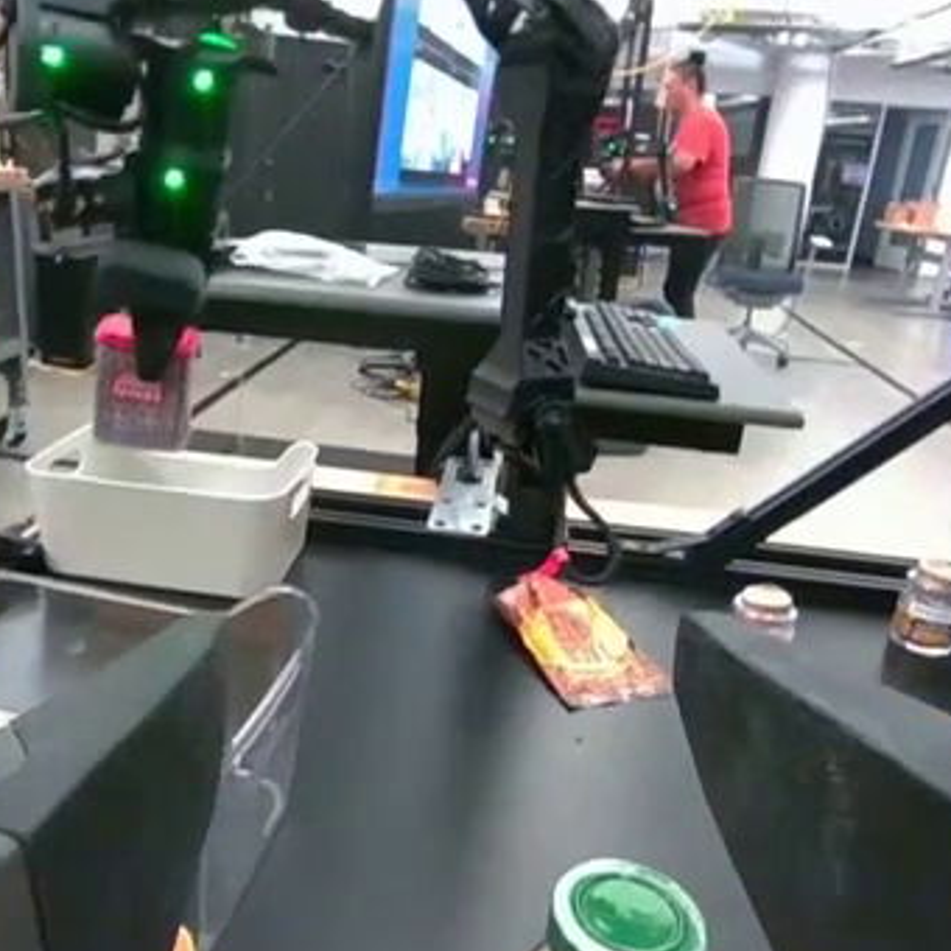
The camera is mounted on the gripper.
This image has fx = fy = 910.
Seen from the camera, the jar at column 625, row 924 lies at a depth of 0.262m.
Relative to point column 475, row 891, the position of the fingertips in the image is higher.
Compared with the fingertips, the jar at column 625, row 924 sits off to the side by 0.062m right.
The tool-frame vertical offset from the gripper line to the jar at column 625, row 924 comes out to 0.153m down.
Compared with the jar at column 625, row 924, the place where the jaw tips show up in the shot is higher.
